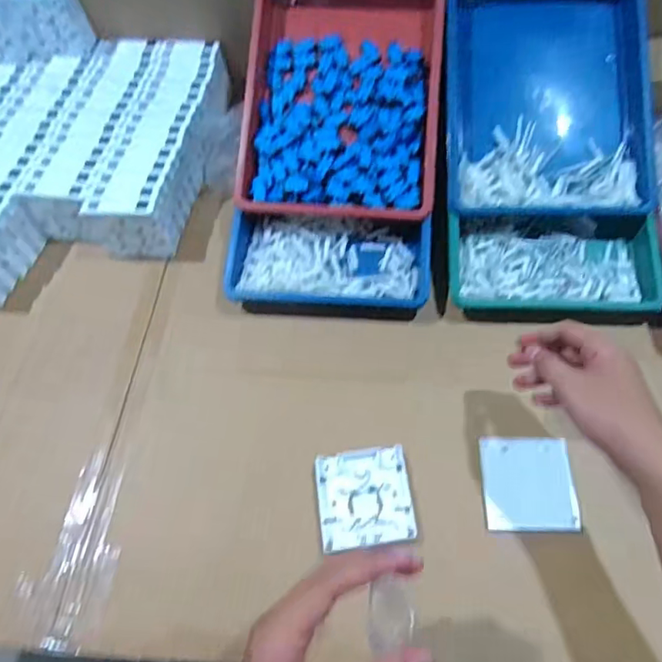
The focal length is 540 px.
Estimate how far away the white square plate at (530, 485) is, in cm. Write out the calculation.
Edges: (481, 487), (575, 487)
Real size ~ 9.2 cm
Apparent size = 575 - 481 = 94 px
Distance from the camera = focal length * real size / apparent size = 540 * 9.2 / 94 = 52.9 cm
